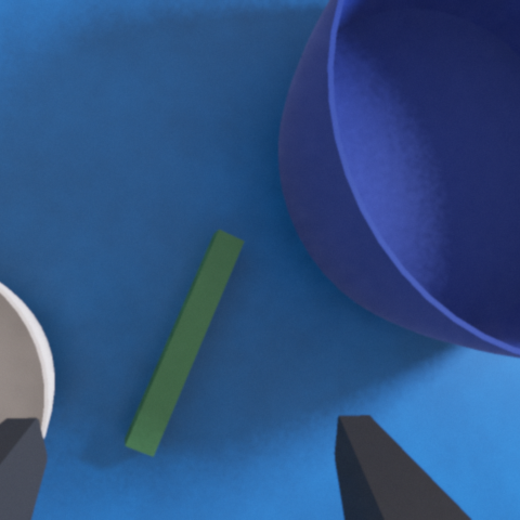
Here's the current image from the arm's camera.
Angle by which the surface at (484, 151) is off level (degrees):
0
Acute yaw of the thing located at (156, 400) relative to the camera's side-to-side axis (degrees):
67
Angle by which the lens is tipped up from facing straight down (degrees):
18
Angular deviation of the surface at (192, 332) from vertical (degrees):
90
